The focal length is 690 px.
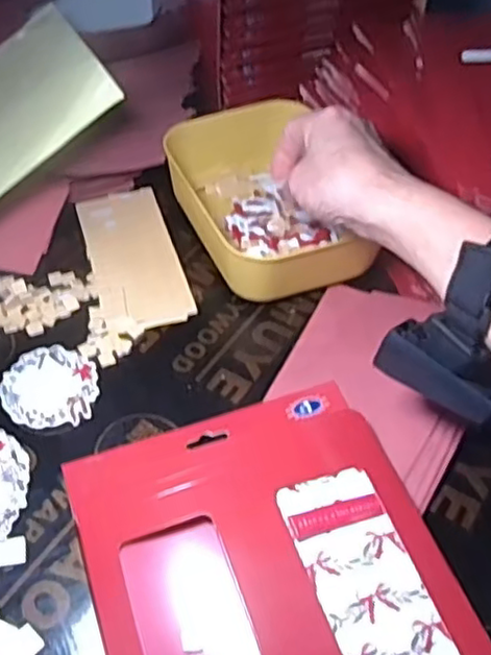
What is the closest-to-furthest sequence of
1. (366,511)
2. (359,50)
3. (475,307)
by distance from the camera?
(475,307) < (366,511) < (359,50)

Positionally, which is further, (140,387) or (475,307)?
(140,387)

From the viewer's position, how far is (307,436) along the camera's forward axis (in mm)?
451

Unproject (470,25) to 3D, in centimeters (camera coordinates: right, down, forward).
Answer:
(19.9, -27.3, 67.6)

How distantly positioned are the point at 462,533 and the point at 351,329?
16.4 centimetres

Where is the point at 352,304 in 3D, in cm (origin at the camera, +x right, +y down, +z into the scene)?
(8.0, -1.7, 55.0)

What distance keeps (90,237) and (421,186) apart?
29.1 centimetres

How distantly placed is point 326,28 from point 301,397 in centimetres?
38.2

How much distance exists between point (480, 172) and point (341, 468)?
25.0cm

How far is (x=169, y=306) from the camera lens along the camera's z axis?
538mm

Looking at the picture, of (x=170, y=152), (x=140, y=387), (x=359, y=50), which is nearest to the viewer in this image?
(x=140, y=387)

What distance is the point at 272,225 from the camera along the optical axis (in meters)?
0.592

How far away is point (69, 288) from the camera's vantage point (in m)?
0.545

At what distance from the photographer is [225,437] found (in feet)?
1.493

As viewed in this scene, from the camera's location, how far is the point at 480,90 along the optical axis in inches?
23.56

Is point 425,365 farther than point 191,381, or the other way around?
point 191,381

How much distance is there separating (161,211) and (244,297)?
0.430 ft

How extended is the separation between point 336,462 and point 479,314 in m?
0.126

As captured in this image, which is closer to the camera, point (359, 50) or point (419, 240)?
point (419, 240)

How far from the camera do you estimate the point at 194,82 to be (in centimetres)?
66.3

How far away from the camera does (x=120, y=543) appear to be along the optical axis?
39.4 centimetres

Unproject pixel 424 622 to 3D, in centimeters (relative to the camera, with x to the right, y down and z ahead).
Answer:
(9.3, 15.7, 37.7)

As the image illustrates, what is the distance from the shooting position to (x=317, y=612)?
1.224 feet
